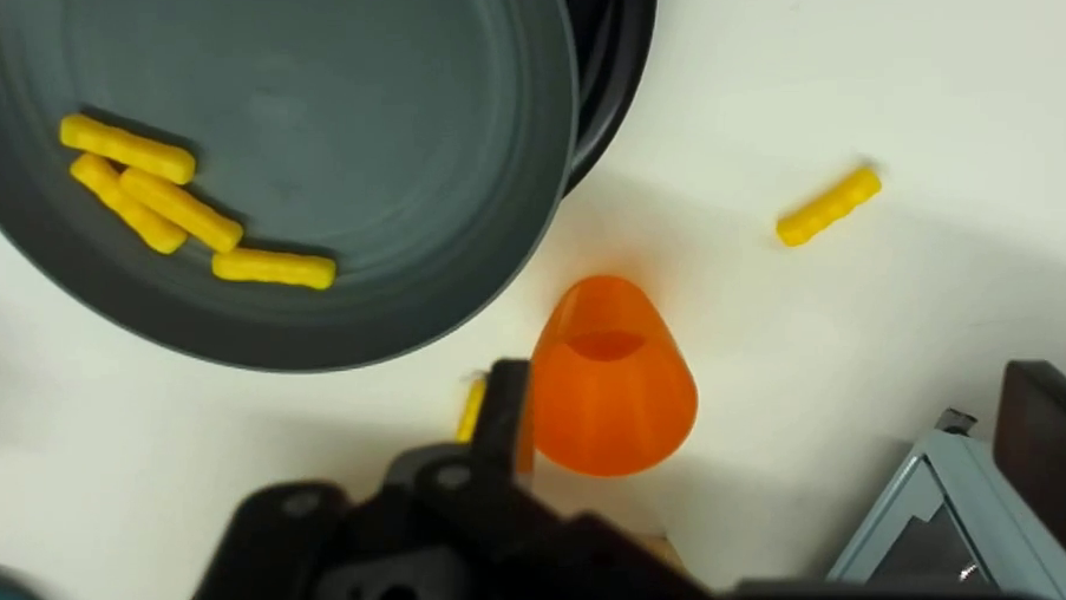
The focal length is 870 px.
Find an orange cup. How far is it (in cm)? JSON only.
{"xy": [609, 385], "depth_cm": 39.3}
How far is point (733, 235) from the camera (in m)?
0.426
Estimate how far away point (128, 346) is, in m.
0.449
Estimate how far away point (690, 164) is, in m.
0.409
